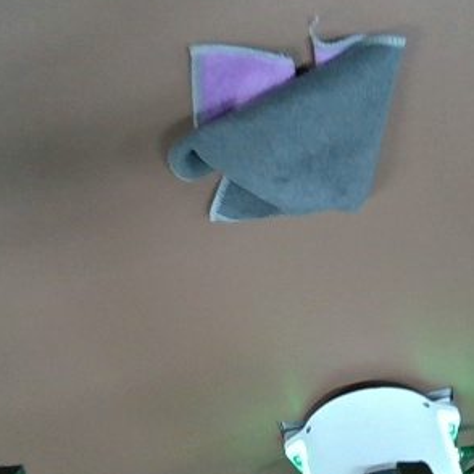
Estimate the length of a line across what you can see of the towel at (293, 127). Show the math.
Real span: about 12.8 cm
Edge pixels: (196, 125), (383, 129)
Apparent span = sqrt((383 - 196)^2 + (129 - 125)^2) = 187 px
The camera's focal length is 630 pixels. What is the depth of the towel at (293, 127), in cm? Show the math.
Distance from the camera = focal length * real span / apparent span = 630 * 12.8 / 187 = 43.1 cm
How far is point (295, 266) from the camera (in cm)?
53.3
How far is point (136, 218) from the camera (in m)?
0.49
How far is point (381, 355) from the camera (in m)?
0.61
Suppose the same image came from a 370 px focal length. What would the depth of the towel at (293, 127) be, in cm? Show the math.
Distance from the camera = focal length * real span / apparent span = 370 * 12.8 / 187 = 25.3 cm
